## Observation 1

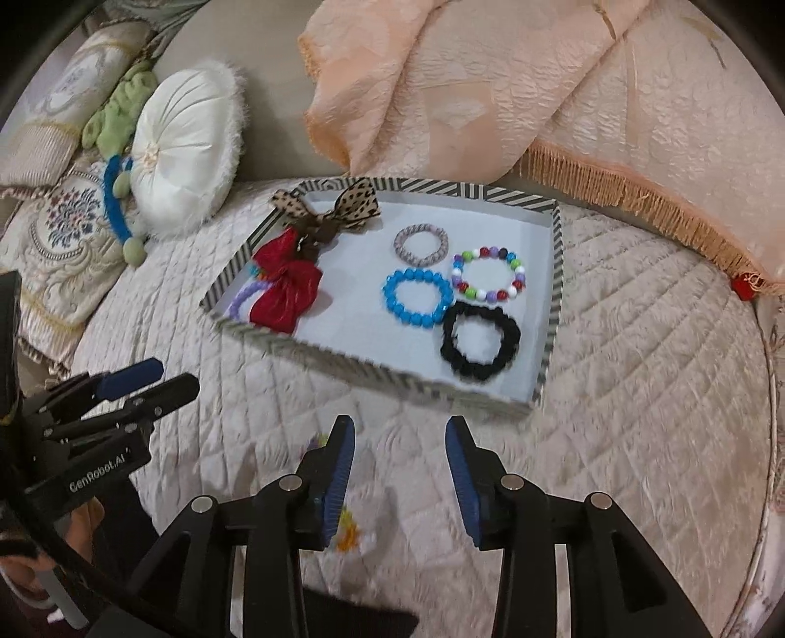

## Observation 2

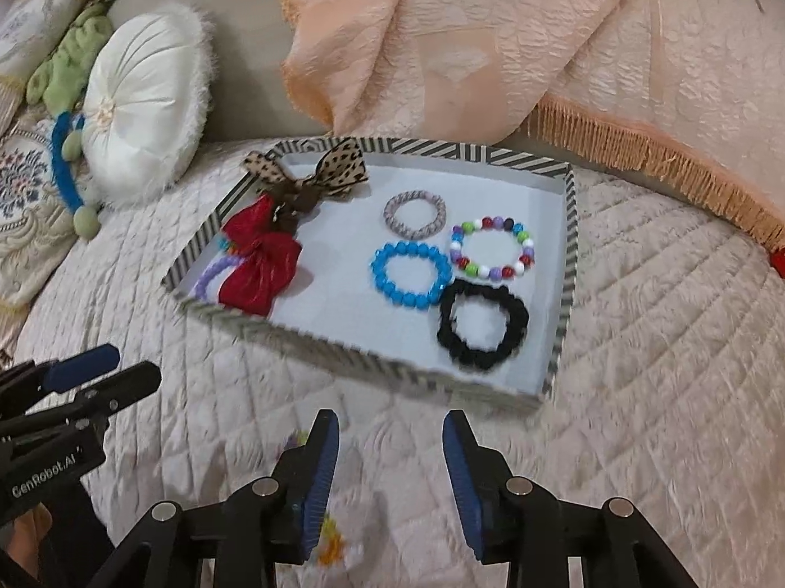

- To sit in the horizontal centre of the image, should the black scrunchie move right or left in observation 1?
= left
